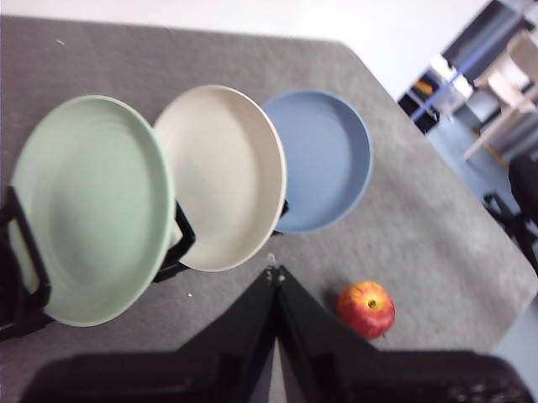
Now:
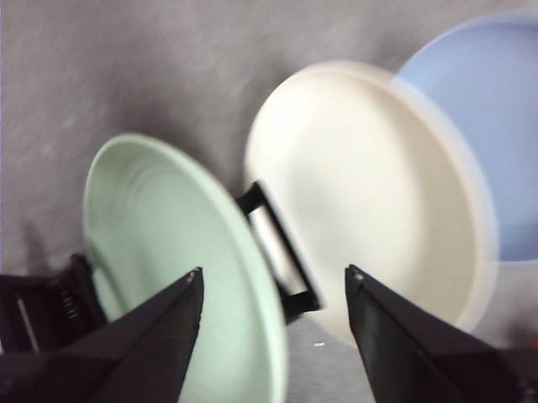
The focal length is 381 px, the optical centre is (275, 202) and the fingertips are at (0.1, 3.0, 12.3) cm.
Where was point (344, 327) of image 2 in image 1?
[215, 258]
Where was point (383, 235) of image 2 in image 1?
[233, 197]
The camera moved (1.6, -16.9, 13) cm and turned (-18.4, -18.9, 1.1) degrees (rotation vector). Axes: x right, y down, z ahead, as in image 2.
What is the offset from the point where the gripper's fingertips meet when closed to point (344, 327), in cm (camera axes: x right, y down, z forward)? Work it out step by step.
In image 1: (215, 258)
Lens distortion: small
Without the rotation = (215, 258) rotated by (18.4, 18.9, -1.1) degrees = (343, 133)
Parallax in y = 133 - 327 = -194 px
Pixels from centre = 133 - 202 = -69 px
Depth = (focal length * move down - pixels from centre * move ahead) / parallax = (381 * (-16.9) - (-69) * 13) / (-194) = (-6438.9 - (-897)) / (-194) = -5541.9 / (-194) = 28.6 cm
Right of the camera = (x - centre x) * depth / focal length = (344 - 275) * 28.6 / 381 = 5.2 cm
Down from the camera = (y - centre y) * depth / focal length = (327 - 202) * 28.6 / 381 = 9.4 cm
Offset = (right, down, depth) - fingertips = (5.2, 9.4, 28.6) - (0.1, 3.0, 12.3) = (5.1, 6.4, 16.3) cm
Between the fingers? no
